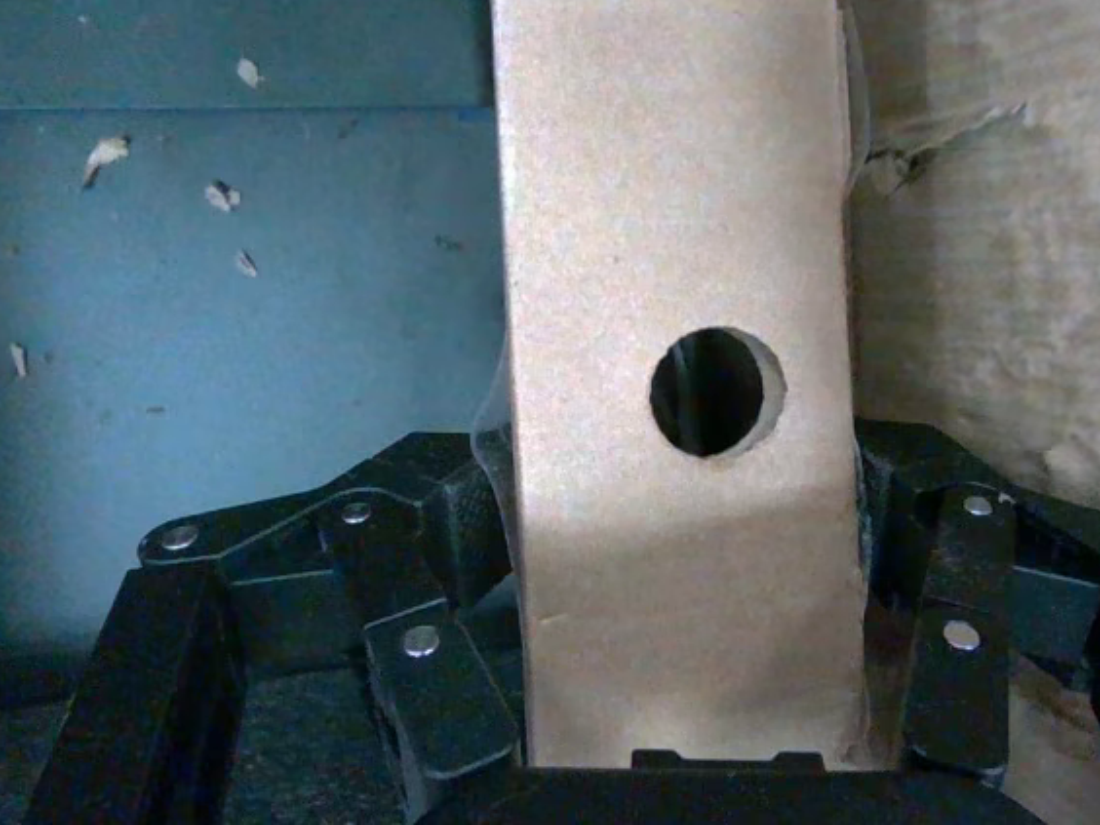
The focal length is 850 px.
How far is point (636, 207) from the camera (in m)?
0.121
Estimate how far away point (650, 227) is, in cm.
12.1
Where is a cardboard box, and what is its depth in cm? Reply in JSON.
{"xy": [671, 240], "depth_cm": 12.2}
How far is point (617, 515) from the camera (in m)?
0.121
